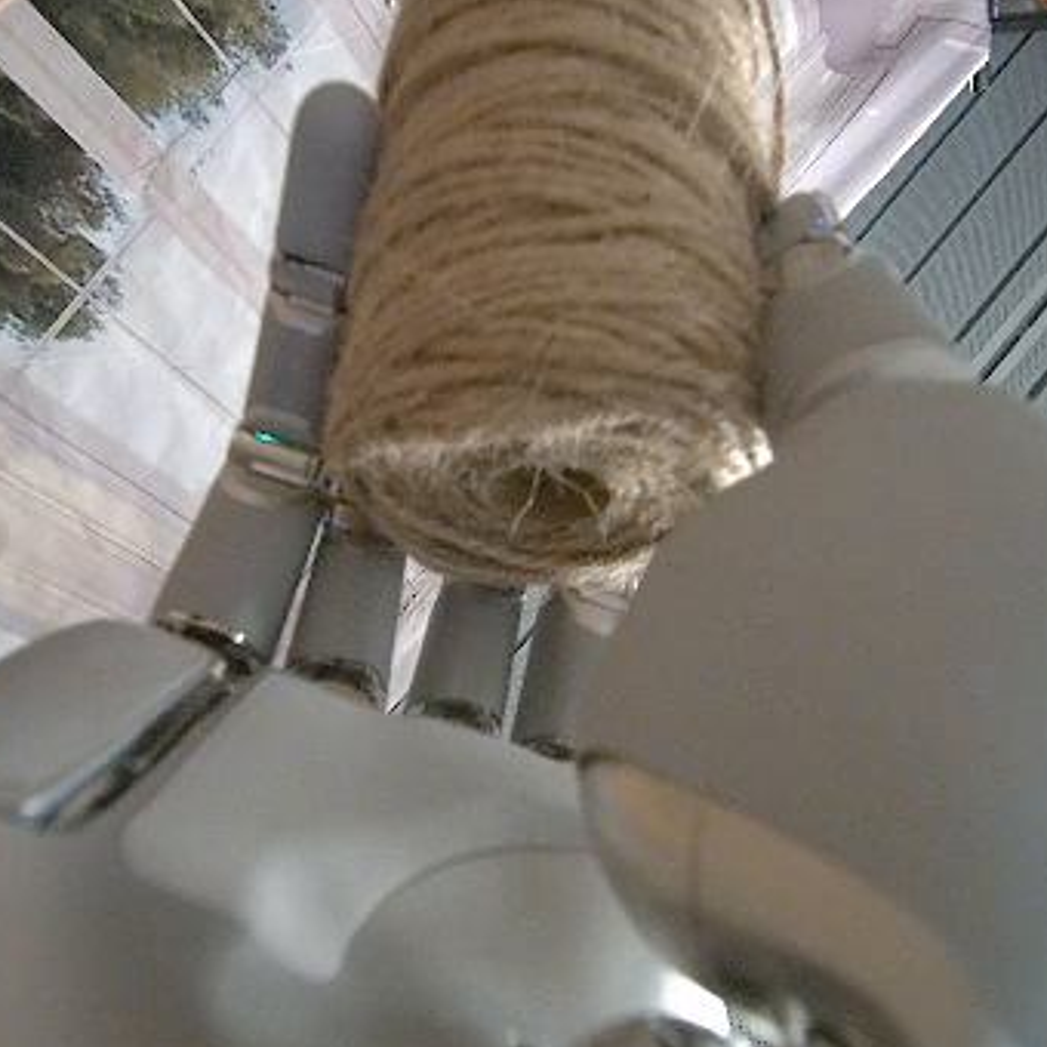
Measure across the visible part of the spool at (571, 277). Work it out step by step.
Real span ≈ 5.8 cm
Edges: (351, 267), (763, 287)
Span in the image = √((763 - 351)² + (287 - 267)²) = 412 px
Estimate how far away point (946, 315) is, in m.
1.557
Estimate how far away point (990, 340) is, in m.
1.477
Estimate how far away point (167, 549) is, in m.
0.650
